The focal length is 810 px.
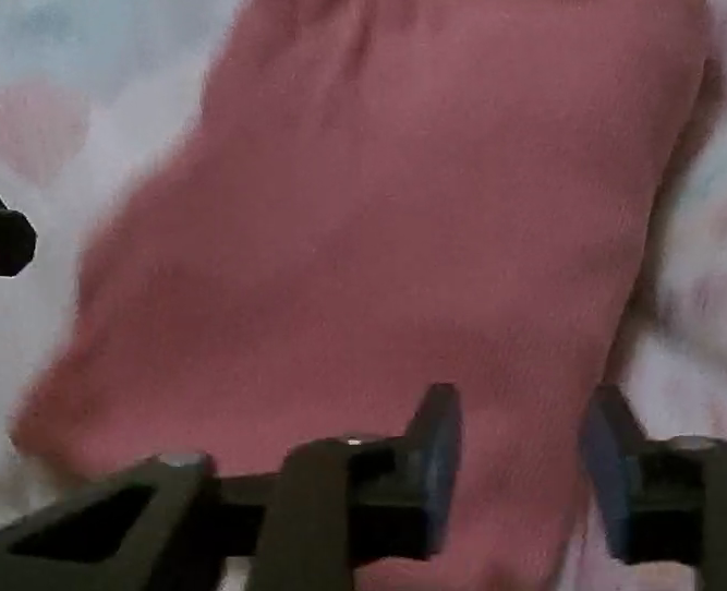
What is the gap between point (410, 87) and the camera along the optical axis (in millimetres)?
282

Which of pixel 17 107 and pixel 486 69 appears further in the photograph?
pixel 17 107

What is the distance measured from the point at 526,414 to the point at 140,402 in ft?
0.395

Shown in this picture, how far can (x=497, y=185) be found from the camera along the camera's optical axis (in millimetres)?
247

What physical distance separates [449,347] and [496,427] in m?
0.028

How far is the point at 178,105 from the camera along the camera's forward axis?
1.204ft

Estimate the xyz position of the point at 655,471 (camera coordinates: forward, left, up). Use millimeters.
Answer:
(96, -36, -23)

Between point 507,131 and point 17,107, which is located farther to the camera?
point 17,107

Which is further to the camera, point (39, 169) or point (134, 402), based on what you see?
point (39, 169)

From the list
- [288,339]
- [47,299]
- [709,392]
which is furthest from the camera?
[47,299]

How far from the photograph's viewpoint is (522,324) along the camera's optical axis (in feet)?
0.741

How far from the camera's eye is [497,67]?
0.270 m

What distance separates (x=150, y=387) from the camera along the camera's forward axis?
254 mm

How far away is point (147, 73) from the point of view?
0.394 m

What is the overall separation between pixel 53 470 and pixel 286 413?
91 mm

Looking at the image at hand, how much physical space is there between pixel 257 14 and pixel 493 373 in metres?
0.190

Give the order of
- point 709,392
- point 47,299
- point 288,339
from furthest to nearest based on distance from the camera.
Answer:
1. point 47,299
2. point 288,339
3. point 709,392

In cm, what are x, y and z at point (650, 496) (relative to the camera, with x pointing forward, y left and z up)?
(9.2, -3.3, -2.5)

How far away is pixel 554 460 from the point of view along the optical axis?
20.9 cm

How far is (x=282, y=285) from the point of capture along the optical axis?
10.18 inches

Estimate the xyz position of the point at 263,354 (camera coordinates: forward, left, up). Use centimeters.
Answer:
(25.1, 3.1, -1.8)

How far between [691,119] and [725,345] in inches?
3.72

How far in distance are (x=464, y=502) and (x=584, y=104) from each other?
13.1 centimetres
